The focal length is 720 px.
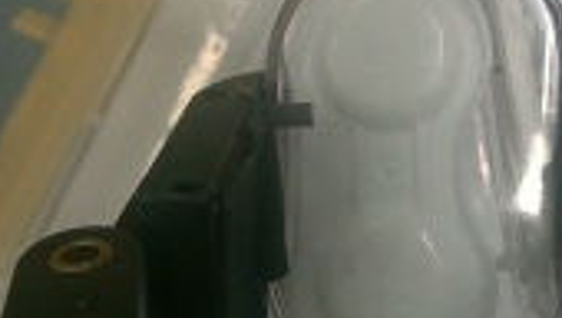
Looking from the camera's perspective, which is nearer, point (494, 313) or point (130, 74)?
point (494, 313)

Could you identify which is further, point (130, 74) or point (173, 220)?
point (130, 74)

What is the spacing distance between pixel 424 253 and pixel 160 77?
193 mm

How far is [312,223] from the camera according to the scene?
8.7 centimetres

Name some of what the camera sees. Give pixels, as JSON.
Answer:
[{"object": "clear drawer", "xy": [31, 44]}, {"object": "clear oval capsule", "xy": [418, 44]}]

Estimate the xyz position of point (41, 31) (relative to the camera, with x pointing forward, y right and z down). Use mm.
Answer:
(195, -63, -34)

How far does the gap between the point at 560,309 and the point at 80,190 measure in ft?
0.671

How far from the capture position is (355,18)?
84 mm

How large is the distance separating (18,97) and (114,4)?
4.7 centimetres

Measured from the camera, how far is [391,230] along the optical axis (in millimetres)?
83

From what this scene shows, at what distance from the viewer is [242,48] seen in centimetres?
25.7

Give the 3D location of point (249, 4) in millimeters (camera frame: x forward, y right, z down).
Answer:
(259, -11, -56)

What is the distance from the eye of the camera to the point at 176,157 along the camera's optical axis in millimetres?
78

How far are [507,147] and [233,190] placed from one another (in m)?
0.033

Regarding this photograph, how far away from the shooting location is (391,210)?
83mm

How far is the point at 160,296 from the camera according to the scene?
7.3cm

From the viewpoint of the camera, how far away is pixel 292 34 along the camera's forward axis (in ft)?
0.285
